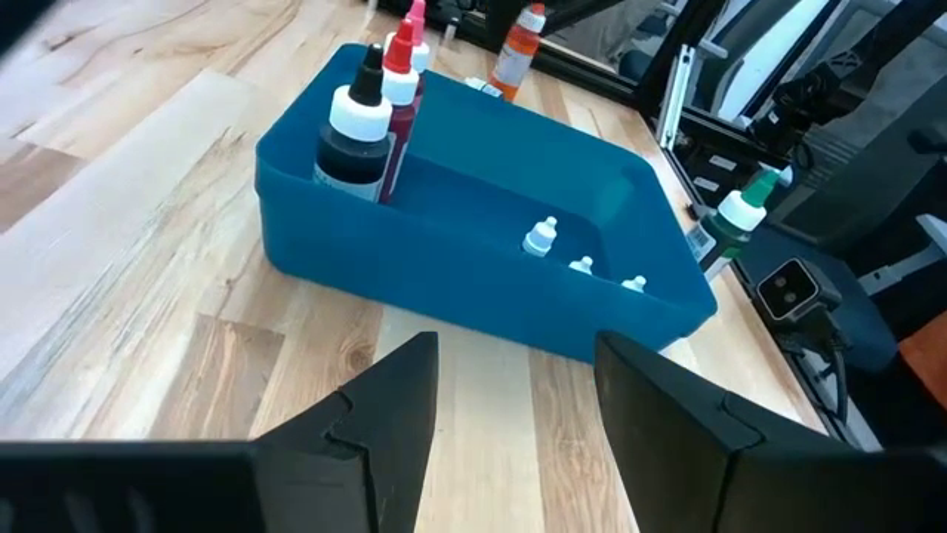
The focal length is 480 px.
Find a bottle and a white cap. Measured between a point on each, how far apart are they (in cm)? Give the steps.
Bottle: at (352, 148), depth ≈ 22.4 cm
White cap: at (360, 120), depth ≈ 21.8 cm
Gap across the image ≈ 1.2 cm
Depth gap = 22.4 - 21.8 = 0.6 cm
Distance = sqrt(gap across the image^2 + depth gap^2) = sqrt(1.2^2 + 0.6^2) = 1.3 cm
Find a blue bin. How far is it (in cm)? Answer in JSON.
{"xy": [505, 169], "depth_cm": 40.5}
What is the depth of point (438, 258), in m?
0.24
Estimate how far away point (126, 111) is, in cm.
30.6
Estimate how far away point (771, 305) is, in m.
0.41
